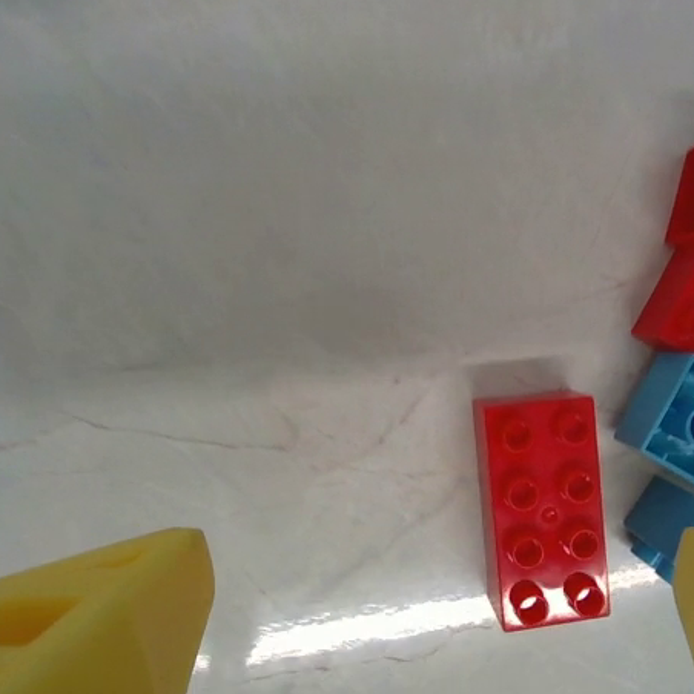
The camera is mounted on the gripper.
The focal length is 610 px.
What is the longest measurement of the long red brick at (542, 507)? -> Around 6.4 centimeters.
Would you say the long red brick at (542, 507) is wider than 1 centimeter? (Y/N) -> Y.
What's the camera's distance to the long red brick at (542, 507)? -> Around 16.7 centimeters.
